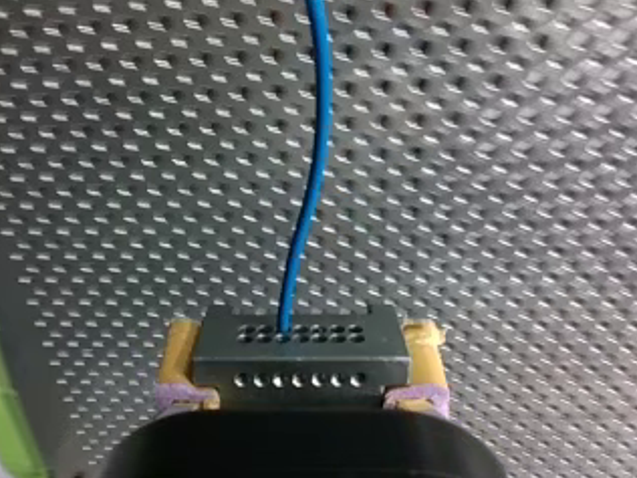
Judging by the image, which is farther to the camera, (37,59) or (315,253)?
(315,253)

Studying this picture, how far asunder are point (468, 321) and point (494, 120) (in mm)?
144

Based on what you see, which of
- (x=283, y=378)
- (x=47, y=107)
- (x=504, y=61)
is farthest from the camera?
(x=47, y=107)

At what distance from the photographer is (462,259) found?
1.293 feet

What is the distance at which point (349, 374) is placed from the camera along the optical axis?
0.110 m

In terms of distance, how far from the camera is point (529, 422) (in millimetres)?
468

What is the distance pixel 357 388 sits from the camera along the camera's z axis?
0.111 meters

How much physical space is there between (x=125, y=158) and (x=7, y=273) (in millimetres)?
136

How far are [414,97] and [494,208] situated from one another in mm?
87

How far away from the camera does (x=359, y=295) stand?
0.415m

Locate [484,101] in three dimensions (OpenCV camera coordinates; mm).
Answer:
(91, -75, 341)

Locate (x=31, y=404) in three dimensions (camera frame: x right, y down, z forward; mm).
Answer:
(-240, 138, 498)

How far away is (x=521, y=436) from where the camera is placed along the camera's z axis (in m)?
0.477

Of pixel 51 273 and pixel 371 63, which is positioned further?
pixel 51 273

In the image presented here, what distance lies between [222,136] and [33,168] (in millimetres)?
127

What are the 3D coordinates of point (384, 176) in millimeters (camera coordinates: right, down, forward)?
(39, -38, 368)

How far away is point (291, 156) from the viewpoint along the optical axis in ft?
1.199

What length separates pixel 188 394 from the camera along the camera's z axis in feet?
0.358

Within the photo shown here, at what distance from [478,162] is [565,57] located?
0.070 metres

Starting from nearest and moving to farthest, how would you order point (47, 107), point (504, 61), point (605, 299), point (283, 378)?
point (283, 378)
point (504, 61)
point (47, 107)
point (605, 299)

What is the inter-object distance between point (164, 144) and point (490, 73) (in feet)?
0.631

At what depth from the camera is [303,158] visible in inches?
14.37

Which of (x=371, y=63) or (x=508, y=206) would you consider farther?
(x=508, y=206)
